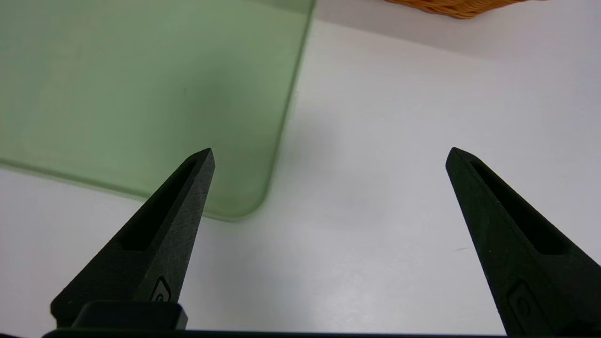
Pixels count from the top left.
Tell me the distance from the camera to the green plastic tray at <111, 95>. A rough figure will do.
The depth is 306 mm.
